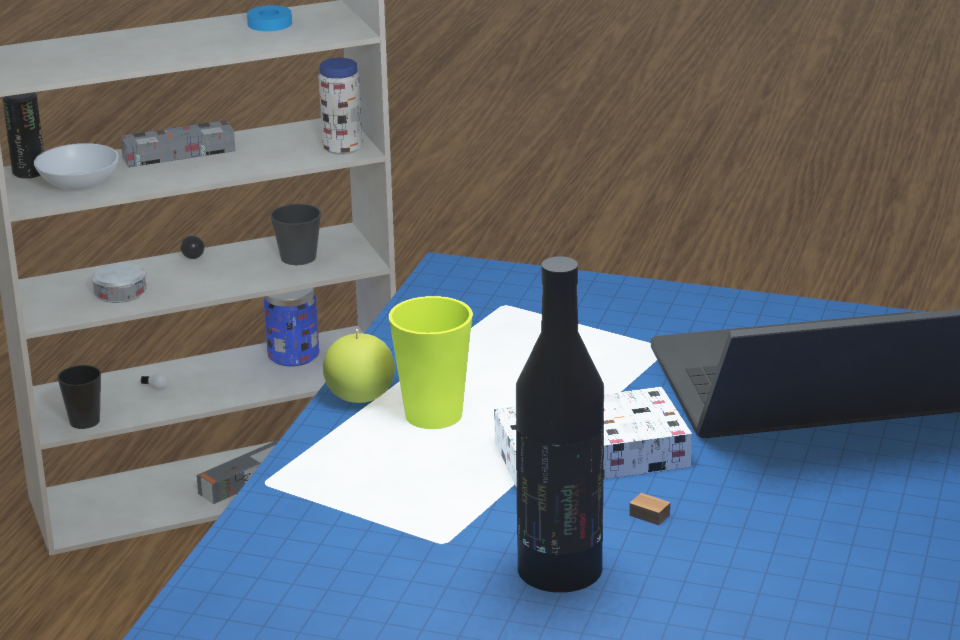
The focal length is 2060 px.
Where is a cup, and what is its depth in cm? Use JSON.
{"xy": [432, 358], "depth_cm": 201.6}
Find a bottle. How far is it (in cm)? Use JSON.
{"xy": [559, 446], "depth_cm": 173.8}
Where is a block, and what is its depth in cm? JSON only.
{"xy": [649, 509], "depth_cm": 189.8}
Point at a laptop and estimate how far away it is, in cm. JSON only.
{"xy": [814, 372], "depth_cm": 195.7}
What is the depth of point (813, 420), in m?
2.044
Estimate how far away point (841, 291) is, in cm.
421.4
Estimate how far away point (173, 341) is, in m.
4.070
